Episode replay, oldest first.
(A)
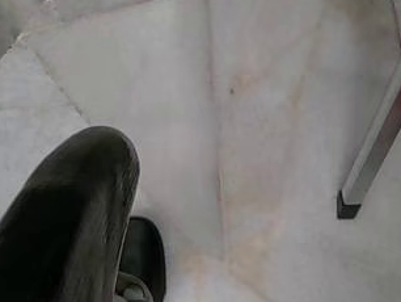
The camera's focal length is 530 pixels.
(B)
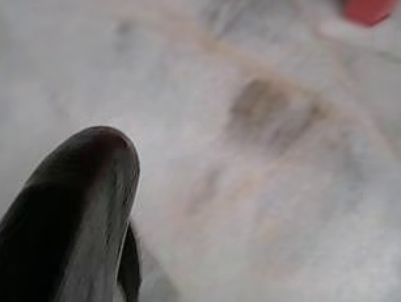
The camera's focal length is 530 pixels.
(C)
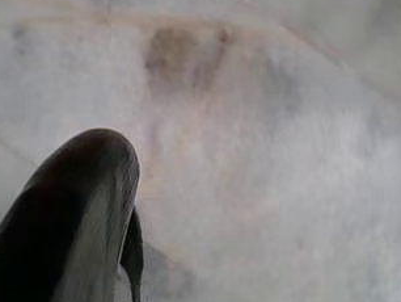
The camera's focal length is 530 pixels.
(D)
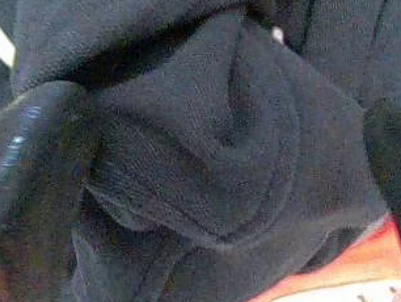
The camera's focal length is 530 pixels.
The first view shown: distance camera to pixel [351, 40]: 650 mm
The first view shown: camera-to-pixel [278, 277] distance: 642 mm
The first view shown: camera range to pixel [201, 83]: 645 mm
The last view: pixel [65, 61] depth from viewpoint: 106 mm
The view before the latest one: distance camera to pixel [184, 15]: 652 mm
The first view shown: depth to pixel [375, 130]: 503 mm
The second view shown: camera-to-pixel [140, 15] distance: 642 mm
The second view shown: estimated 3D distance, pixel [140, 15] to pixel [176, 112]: 127 mm
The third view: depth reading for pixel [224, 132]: 649 mm
